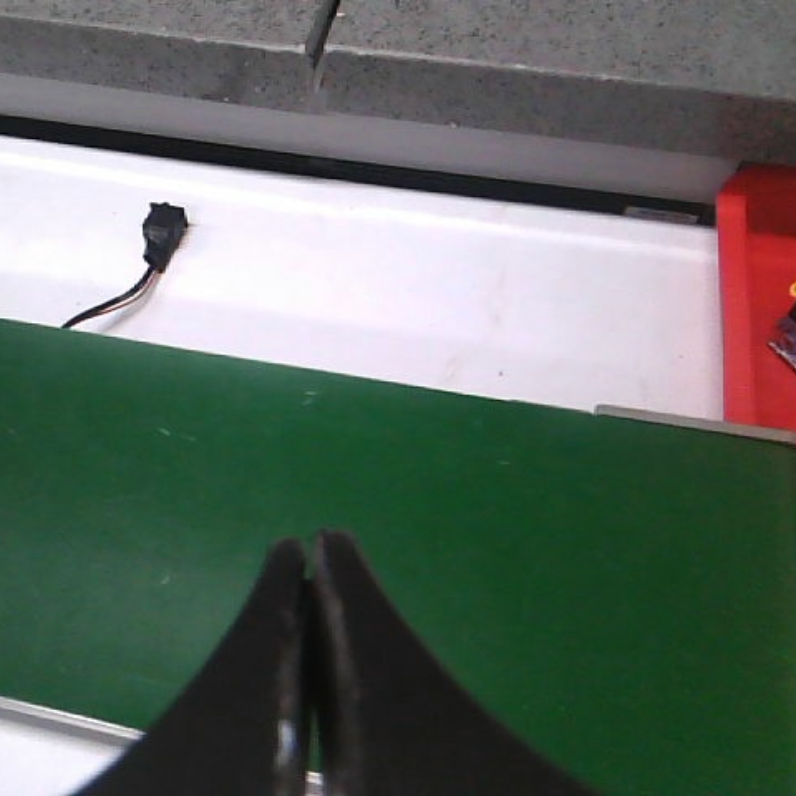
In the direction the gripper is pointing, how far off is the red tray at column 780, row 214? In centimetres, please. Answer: About 34 cm
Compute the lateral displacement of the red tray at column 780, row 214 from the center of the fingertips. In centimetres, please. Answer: 24 cm right
